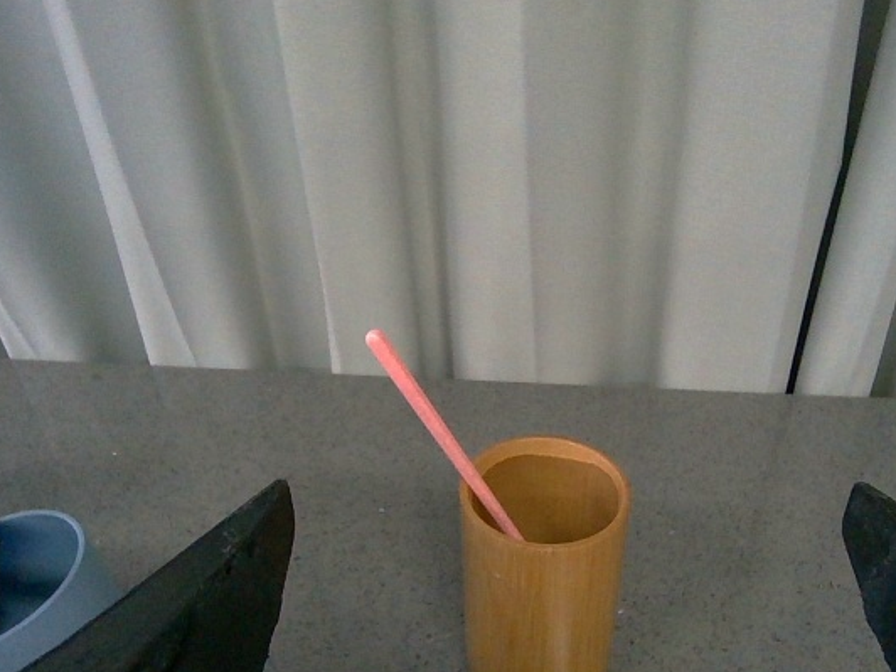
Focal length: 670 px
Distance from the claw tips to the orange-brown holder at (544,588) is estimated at 217 mm.
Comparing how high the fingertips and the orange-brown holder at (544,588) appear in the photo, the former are higher.
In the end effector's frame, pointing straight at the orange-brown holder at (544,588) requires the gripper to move down.
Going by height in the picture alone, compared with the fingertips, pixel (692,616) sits lower.
